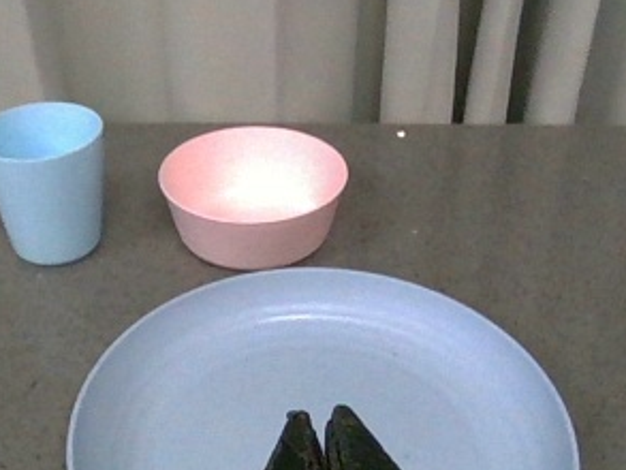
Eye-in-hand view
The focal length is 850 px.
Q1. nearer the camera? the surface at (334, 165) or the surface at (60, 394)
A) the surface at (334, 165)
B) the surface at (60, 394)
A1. B) the surface at (60, 394)

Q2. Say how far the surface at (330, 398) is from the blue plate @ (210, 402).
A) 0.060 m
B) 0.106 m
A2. A) 0.060 m

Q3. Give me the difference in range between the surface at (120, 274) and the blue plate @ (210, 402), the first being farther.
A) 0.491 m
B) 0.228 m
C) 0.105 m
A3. C) 0.105 m

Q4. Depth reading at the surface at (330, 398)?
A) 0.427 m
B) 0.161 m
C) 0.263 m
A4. A) 0.427 m

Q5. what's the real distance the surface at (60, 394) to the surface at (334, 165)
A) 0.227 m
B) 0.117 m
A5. A) 0.227 m

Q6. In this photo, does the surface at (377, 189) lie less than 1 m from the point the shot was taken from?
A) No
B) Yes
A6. B) Yes

